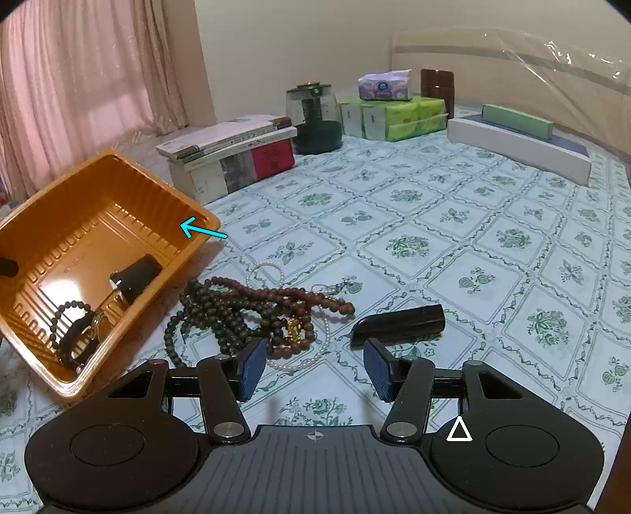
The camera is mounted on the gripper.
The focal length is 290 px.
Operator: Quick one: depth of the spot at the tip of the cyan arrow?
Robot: 35.0 centimetres
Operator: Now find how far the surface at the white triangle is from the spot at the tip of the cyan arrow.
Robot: 37.1 centimetres
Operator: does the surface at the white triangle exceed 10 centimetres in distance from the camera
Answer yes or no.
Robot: no
